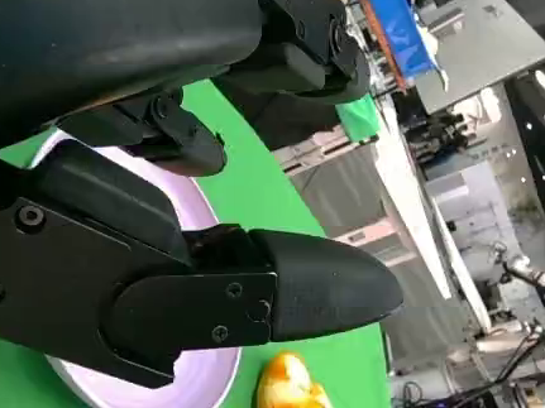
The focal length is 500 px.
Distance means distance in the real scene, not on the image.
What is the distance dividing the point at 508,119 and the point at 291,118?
4.38 metres

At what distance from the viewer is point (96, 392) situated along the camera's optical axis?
0.830 ft

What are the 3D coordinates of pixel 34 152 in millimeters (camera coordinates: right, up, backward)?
(-138, 30, -287)

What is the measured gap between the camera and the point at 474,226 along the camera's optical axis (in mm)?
4881

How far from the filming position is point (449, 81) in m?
1.41

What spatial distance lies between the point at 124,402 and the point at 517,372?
267.1 centimetres

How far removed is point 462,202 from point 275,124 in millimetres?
4181

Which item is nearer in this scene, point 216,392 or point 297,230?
point 216,392

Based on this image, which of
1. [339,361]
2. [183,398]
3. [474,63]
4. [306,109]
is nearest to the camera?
[183,398]

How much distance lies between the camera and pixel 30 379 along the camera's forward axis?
9.12 inches

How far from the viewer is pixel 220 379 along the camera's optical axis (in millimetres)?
332

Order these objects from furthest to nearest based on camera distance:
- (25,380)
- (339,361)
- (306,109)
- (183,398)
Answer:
(306,109) → (339,361) → (183,398) → (25,380)

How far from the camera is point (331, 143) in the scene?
1151 mm

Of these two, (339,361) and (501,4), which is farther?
(501,4)

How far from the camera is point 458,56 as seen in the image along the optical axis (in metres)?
1.47

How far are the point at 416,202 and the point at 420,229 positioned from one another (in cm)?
16.3

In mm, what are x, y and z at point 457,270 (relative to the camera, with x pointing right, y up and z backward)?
(905, -329, -2452)

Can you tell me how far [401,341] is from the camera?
311.3cm

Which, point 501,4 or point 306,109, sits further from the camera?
point 501,4

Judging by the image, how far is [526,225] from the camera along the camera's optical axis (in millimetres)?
4898

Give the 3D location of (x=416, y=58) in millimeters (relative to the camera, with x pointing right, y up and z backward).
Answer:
(330, 335, -1131)

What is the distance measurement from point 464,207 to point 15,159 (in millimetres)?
5021

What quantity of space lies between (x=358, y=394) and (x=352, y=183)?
11.048 ft
